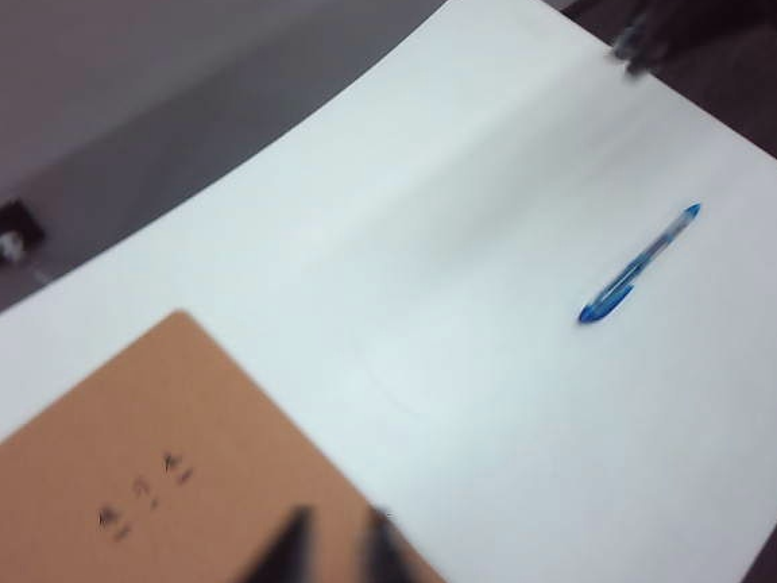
If the gripper must move away from the whole tan-brown kraft-covered notebook, should it shift right or left in this view?
right

With the camera's leftward direction counted as positive, is the sideways correction the gripper needs to line up with the whole tan-brown kraft-covered notebook positive or negative?
positive

